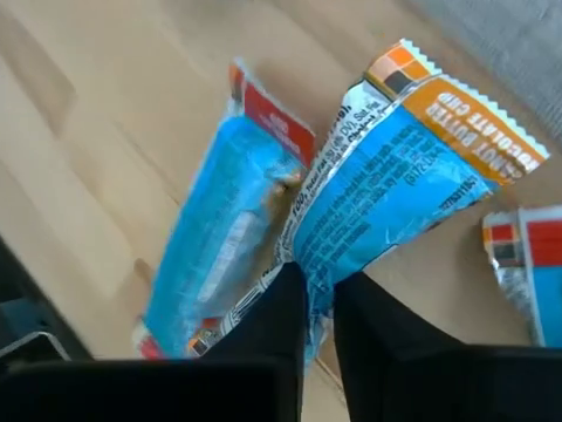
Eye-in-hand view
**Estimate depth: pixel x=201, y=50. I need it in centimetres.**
13.6 centimetres.

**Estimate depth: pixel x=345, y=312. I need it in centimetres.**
7.9 centimetres.

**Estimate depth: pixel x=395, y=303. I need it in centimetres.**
7.7 centimetres.

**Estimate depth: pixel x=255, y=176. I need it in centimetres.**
11.8 centimetres.

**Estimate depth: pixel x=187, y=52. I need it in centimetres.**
13.9 centimetres.

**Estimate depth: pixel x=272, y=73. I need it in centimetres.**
12.5 centimetres.

